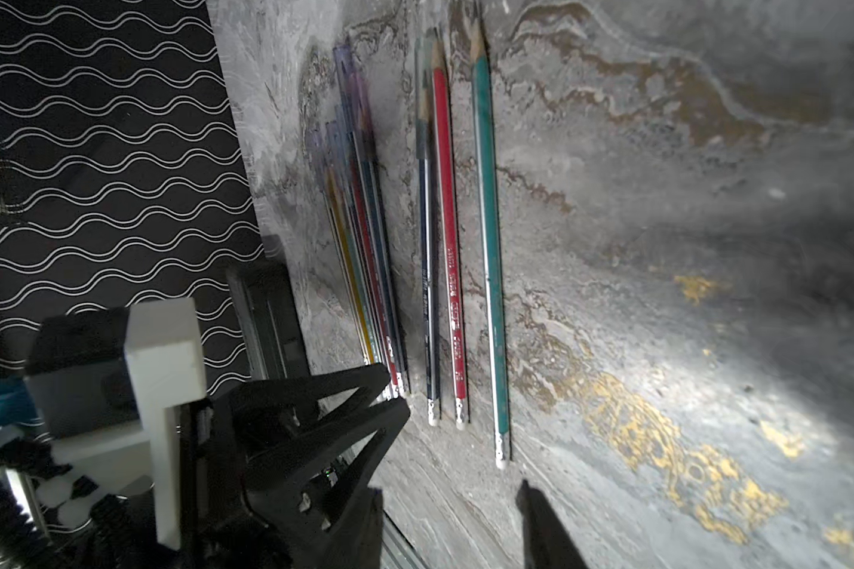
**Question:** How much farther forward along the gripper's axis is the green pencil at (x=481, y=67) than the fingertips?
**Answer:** approx. 0.104 m

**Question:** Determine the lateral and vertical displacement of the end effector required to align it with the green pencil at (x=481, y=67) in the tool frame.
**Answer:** right: 0.008 m and up: 0.089 m

